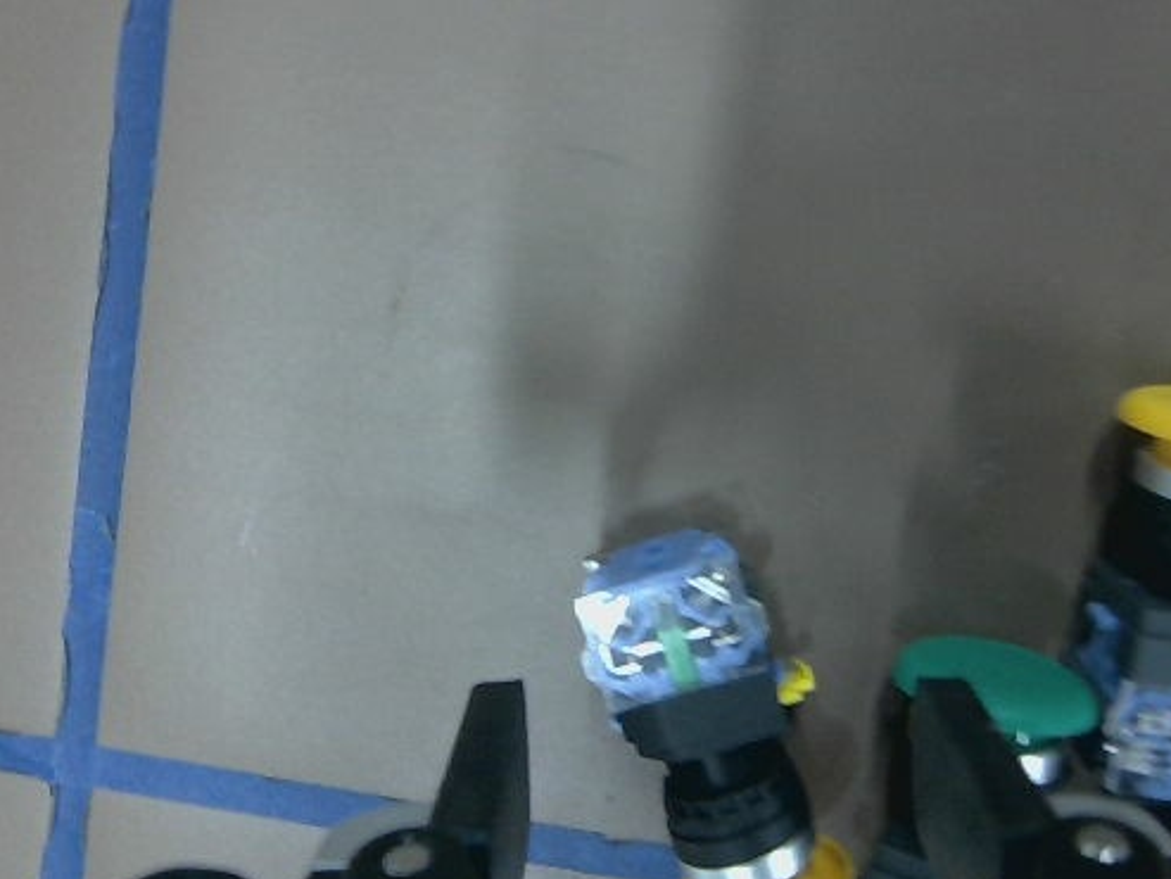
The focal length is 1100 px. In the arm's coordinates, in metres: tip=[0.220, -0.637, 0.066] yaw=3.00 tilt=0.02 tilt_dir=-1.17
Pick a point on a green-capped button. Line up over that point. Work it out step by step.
Green-capped button: at (1039, 702)
Where the gripper would land: (701, 618)
Offset right in the picture ≈ 0.064 m
Offset up in the picture ≈ -0.016 m
Picture right, in the arm's axes = (cos(yaw), sin(yaw)) = (cos(3.00), sin(3.00)) = (-0.990, 0.141)
Picture up, in the arm's axes = (-sin(yaw), cos(yaw)) = (-0.141, -0.990)
Move = offset right · picture right + offset up · picture up = 0.064 · (-0.990, 0.141) + (-0.016) · (-0.141, -0.990) = (-0.061, 0.025) m
New position = tip + move = (0.220, -0.637) + (-0.061, 0.025) = (0.159, -0.612) m
Length of the move = √((-0.061)² + 0.025²) = 0.066 m
Lined up before the move (within 0.02 m)? 0.066 ≥ 0.02, so no
